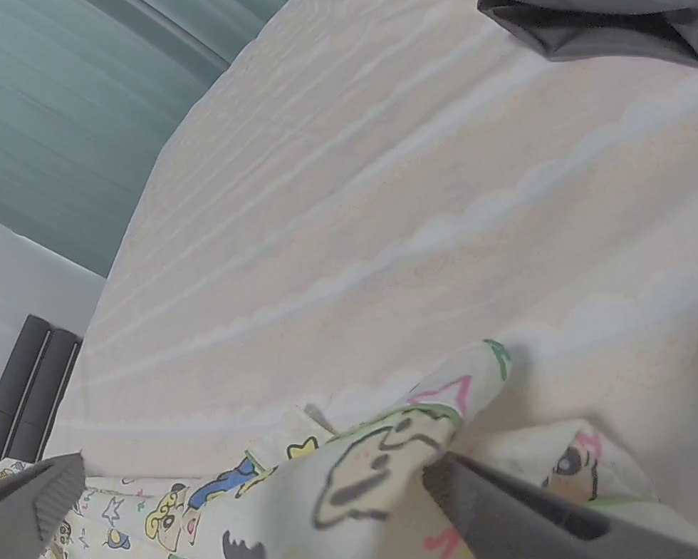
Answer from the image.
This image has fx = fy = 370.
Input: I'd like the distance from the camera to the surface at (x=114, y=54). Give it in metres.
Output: 1.061 m.
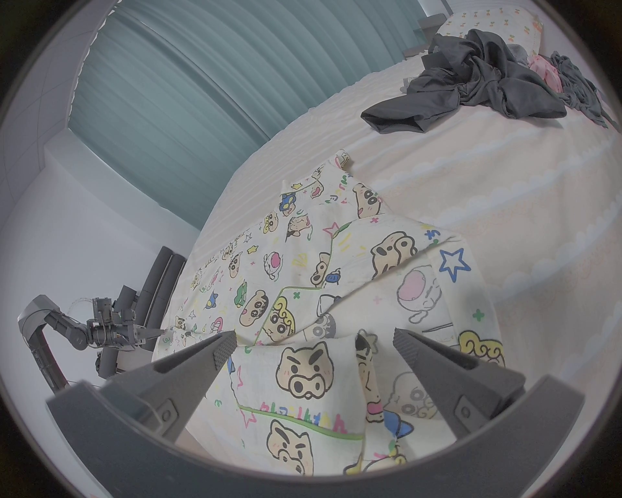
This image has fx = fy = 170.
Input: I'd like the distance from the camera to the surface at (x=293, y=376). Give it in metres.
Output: 0.104 m.
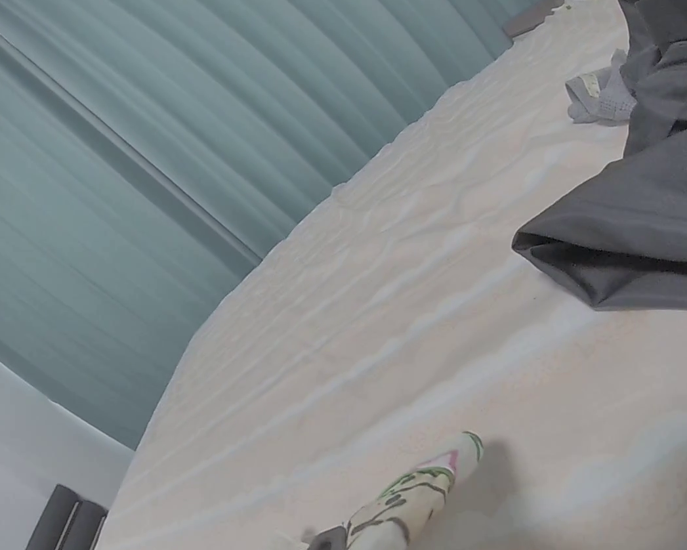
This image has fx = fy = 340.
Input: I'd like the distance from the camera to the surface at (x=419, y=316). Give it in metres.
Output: 0.250 m.
